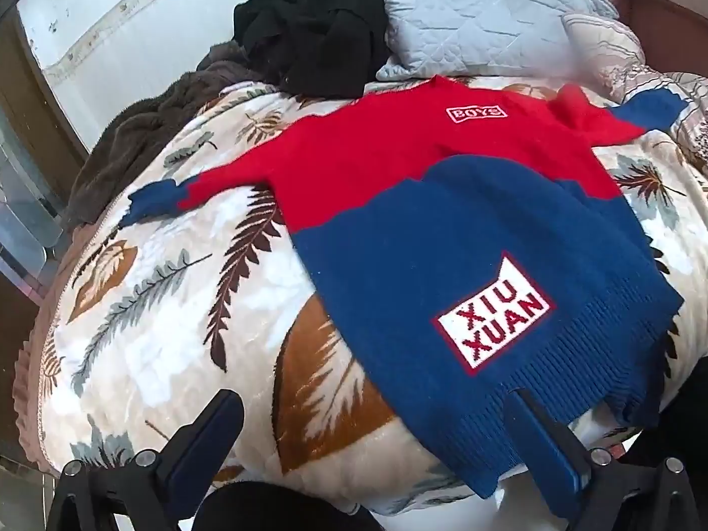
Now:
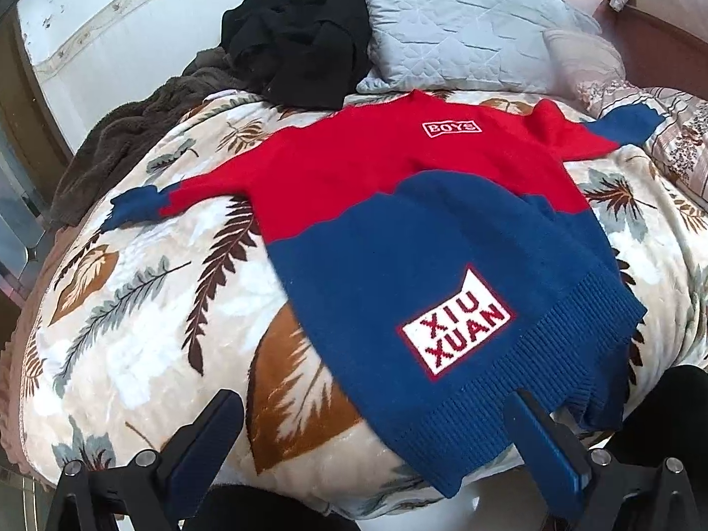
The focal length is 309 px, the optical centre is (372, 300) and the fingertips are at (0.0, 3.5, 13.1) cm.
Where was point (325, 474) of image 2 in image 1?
[355, 474]
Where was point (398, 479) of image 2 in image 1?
[432, 478]
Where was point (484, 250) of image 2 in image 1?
[520, 237]
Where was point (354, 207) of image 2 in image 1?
[381, 194]
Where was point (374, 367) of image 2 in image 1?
[408, 361]
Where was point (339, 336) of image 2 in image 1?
[370, 329]
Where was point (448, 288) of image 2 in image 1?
[484, 278]
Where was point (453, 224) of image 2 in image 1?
[486, 210]
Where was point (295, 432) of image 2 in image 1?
[324, 431]
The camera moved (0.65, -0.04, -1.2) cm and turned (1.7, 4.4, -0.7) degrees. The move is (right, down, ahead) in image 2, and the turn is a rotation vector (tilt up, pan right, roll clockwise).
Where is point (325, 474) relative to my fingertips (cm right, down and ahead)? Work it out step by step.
Match in image 1: (355, 474)
Lens distortion: too large to triangulate
Estimated depth ≈ 18.5 cm
Right of the camera ≈ -3.2 cm
Down from the camera ≈ 11.8 cm
From the fingertips = (right, down, depth) - fingertips = (-3.2, 11.8, 18.5) - (0.0, 3.5, 13.1) = (-3.2, 8.3, 5.4) cm
Would closing now pinch that exact spot? no
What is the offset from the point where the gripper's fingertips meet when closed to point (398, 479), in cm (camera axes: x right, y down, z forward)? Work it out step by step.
Match in image 1: (432, 478)
Lens distortion: too large to triangulate
Estimated depth ≈ 18.5 cm
Right of the camera ≈ 1.7 cm
Down from the camera ≈ 12.2 cm
From the fingertips = (right, down, depth) - fingertips = (1.7, 12.2, 18.5) - (0.0, 3.5, 13.1) = (1.7, 8.7, 5.4) cm
Would closing now pinch that exact spot? no
